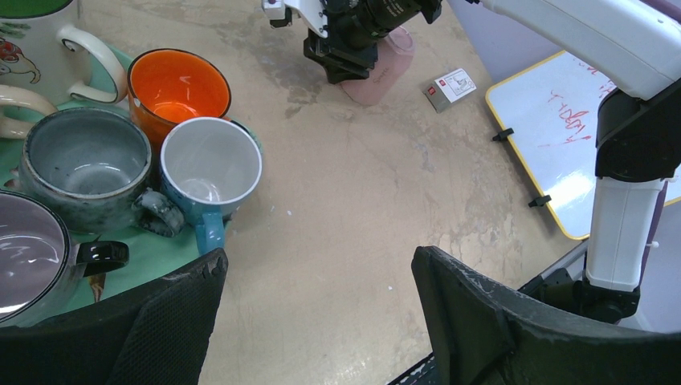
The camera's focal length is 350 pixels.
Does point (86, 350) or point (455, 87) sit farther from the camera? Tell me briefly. Seen from the camera, of point (86, 350) and point (455, 87) the further one is point (455, 87).
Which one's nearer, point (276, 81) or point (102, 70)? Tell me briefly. Of point (276, 81) and point (102, 70), nearest the camera position is point (102, 70).
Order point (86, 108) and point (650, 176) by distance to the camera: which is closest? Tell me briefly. Looking at point (86, 108) and point (650, 176), what sits nearer the lens is point (86, 108).
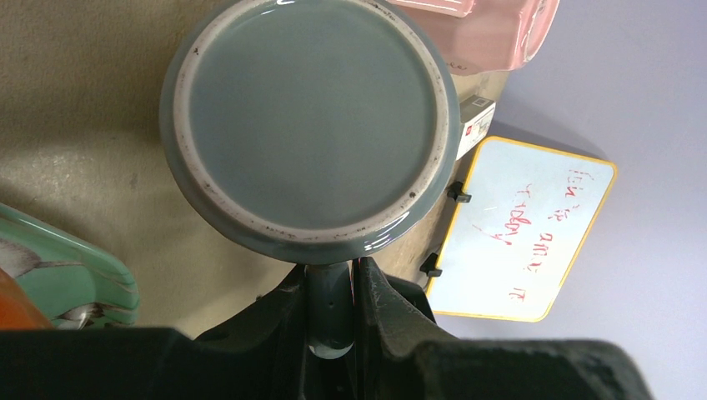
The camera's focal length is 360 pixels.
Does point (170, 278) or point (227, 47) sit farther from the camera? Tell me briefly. Seen from the camera, of point (170, 278) and point (227, 47) the further one is point (170, 278).
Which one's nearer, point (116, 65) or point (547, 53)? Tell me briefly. Of point (116, 65) and point (547, 53), nearest the camera position is point (116, 65).
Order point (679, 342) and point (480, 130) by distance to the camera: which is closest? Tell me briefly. Looking at point (679, 342) and point (480, 130), what sits nearer the lens is point (480, 130).
